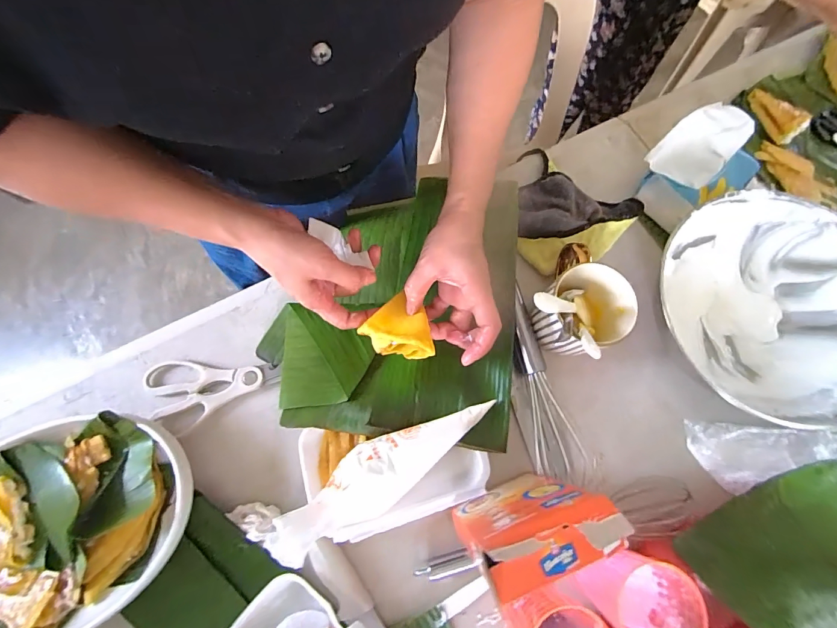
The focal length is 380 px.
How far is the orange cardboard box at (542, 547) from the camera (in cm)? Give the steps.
Endpoints: (489, 582), (623, 515)
Real size ≈ 11.9 cm
Size in the image = √((623 − 489)² + (582 − 515)²) = 150 px
Depth = focal length × real size ÷ size in the image = 380 × 11.9 ÷ 150 = 30.1 cm
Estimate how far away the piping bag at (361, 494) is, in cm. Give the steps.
Endpoints: (246, 532), (494, 403)
Real size ≈ 26.5 cm
Size in the image = √((494 − 246)² + (532 − 403)²) = 280 px
Depth = focal length × real size ÷ size in the image = 380 × 26.5 ÷ 280 = 36.0 cm
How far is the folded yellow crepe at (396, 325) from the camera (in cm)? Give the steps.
Endpoints: (383, 304), (433, 356)
Real size ≈ 7.1 cm
Size in the image = √((433 − 383)² + (356 − 304)²) = 72 px
Depth = focal length × real size ÷ size in the image = 380 × 7.1 ÷ 72 = 37.5 cm
